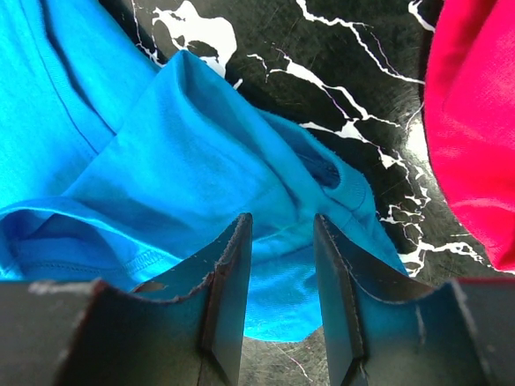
> Could you tell me how far to the left or right the blue cloth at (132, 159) is from the fingers? No need to be exact. Answer in a sentence.
I need to move sideways to line up with the blue cloth, and the move is 3 inches left.
